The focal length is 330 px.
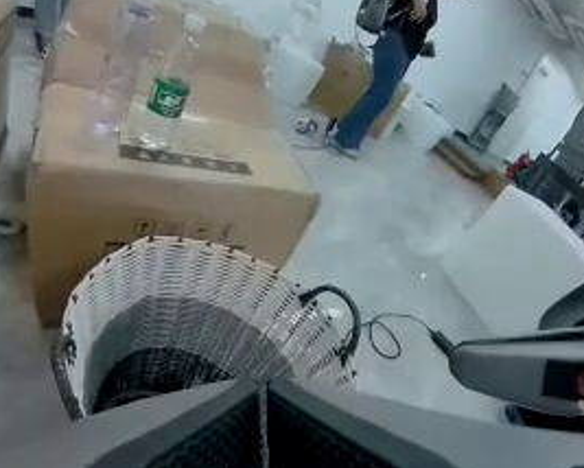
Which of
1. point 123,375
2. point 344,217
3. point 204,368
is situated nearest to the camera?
point 123,375

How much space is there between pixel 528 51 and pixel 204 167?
5549mm

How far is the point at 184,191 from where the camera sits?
1.668 feet

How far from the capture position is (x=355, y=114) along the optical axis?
7.448ft

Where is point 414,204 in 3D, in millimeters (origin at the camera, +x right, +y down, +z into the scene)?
(872, -205, 2288)

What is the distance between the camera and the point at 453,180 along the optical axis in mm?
3485

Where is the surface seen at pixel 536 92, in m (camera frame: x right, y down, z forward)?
(3.812, -2.105, 4.265)

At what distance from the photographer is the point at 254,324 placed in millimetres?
572

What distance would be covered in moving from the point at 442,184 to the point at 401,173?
2.240 ft

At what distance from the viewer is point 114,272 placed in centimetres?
40.9

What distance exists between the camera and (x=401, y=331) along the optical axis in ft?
3.92

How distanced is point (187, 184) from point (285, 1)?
2.99 metres

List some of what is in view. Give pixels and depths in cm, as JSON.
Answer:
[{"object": "basket", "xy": [193, 298], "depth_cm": 55.4}]

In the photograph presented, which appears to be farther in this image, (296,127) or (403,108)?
(403,108)

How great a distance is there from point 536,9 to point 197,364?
543.8 cm

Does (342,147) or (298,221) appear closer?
(298,221)

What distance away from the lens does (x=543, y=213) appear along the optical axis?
1.48 meters

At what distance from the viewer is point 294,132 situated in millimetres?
2256
